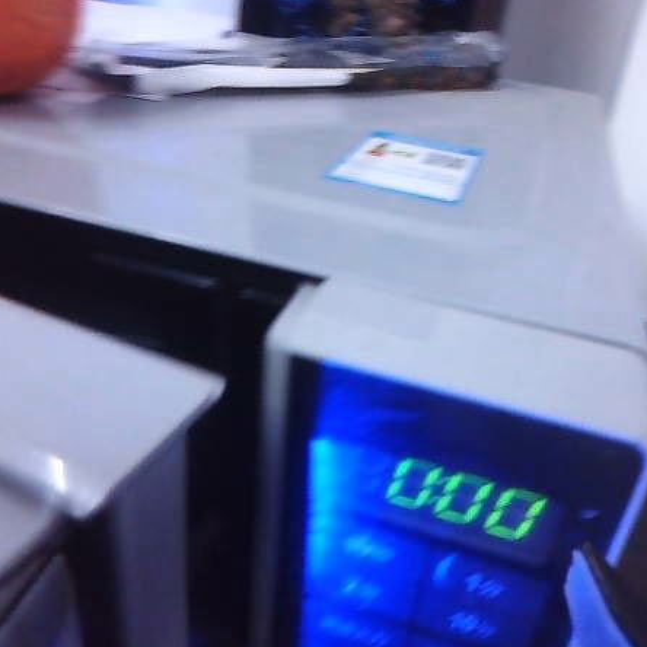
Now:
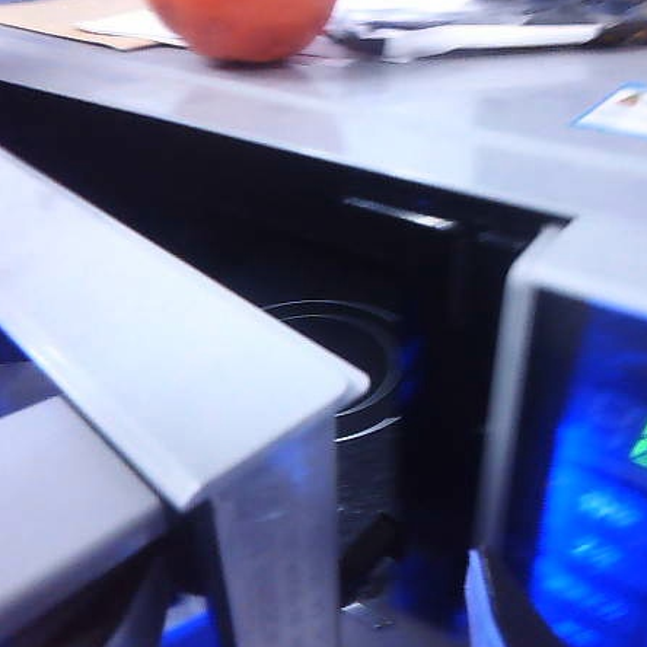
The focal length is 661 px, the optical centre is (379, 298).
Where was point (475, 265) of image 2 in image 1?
[238, 322]
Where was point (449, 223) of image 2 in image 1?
[208, 281]
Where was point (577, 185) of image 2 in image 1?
[330, 241]
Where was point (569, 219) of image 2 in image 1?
[321, 278]
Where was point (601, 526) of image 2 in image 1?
[365, 564]
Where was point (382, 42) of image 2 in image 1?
[133, 79]
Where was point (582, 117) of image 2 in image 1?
[334, 168]
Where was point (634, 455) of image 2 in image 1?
[388, 496]
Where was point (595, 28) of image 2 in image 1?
[346, 73]
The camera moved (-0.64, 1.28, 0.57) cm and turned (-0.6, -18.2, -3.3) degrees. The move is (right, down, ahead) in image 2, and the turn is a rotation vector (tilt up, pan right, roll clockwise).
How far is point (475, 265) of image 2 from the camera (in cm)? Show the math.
Same point in image 1: (238, 322)
Lens distortion: small
Corrected for the turn = (238, 322) rotated by (0.6, 18.2, 3.3) degrees = (449, 313)
Disparity in y = 313 - 265 = 48 px
Pixels from centre = 313 - 298 = 15 px
Depth = (focal length * move down - pixels from centre * move ahead) / disparity = (661 * 1.28 - 15 * 0.57) / 48 = (846.08 - 8.55) / 48 = 837.53 / 48 = 17.4 cm
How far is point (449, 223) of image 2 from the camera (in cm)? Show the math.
Same point in image 1: (208, 281)
Lens distortion: small
Corrected for the turn = (208, 281) rotated by (0.6, 18.2, 3.3) degrees = (423, 271)
Disparity in y = 271 - 223 = 48 px
Pixels from centre = 271 - 298 = -27 px
Depth = (focal length * move down - pixels from centre * move ahead) / disparity = (661 * 1.28 - (-27) * 0.57) / 48 = (846.08 - (-15.39)) / 48 = 861.47 / 48 = 17.9 cm
